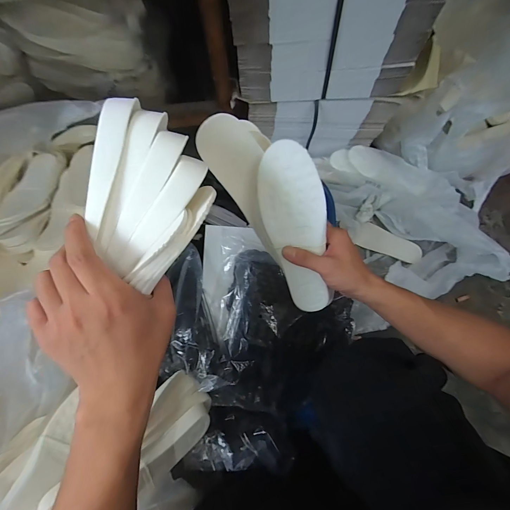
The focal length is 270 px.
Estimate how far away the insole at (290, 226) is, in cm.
35.6
